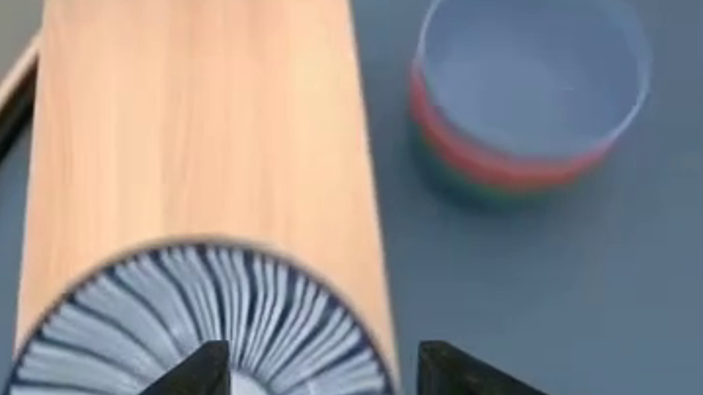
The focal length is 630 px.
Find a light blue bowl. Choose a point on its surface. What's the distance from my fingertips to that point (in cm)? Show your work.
Where the fingertips would meet: pixel (325, 371), depth ~ 11.0 cm
Light blue bowl: pixel (532, 42), depth ~ 46.9 cm
Ahead = object depth - fingertip depth = 46.9 - 11.0 = 35.9 cm
Right of the fingertips ~ 18.8 cm
Down from the fingertips ~ -18.2 cm
Total distance = sqrt(ahead**2 + right**2 + down**2) = sqrt(35.9**2 + 18.8**2 + (-18.2)**2) = 44.4 cm
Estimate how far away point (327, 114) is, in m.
0.38
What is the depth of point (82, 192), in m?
0.35
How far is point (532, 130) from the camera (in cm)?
47.4
